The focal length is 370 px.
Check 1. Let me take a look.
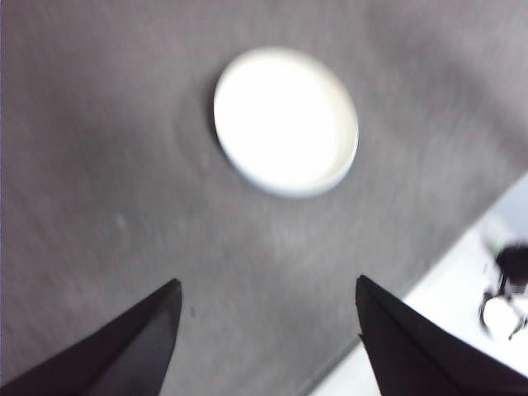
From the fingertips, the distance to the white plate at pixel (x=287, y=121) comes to forty-two centimetres.
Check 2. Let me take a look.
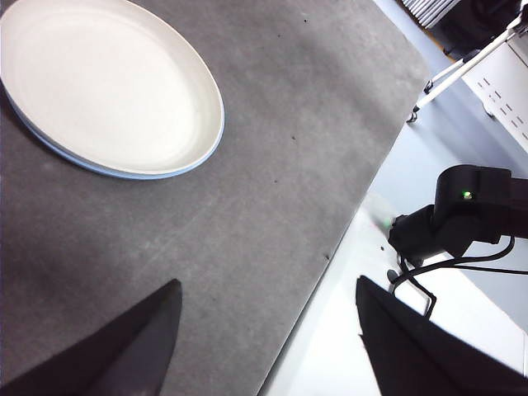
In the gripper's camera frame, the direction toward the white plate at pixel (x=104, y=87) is up.
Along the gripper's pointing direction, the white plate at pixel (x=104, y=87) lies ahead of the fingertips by twenty-seven centimetres.
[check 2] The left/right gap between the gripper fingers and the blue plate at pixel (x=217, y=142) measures six centimetres to the left.
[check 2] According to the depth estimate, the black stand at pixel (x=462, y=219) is thirty-nine centimetres from the camera.
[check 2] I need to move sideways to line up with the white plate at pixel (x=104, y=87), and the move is sixteen centimetres to the left.
